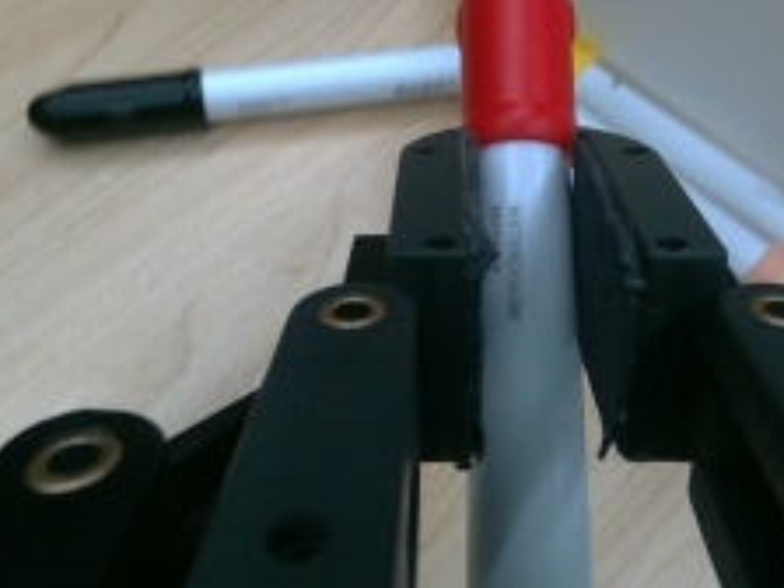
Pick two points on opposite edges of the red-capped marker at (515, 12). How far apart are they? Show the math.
True size ~ 1.9 cm
Endpoints: (460, 12), (572, 12)
Apparent size = 572 - 460 = 112 px
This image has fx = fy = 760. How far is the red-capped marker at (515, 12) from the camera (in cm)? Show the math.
Distance from the camera = focal length * true size / apparent size = 760 * 1.9 / 112 = 12.9 cm
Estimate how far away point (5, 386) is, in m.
0.180
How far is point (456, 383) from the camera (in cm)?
8.5
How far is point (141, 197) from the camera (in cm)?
20.9
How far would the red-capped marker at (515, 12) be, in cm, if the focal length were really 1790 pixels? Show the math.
Distance from the camera = focal length * true size / apparent size = 1790 * 1.9 / 112 = 30.4 cm
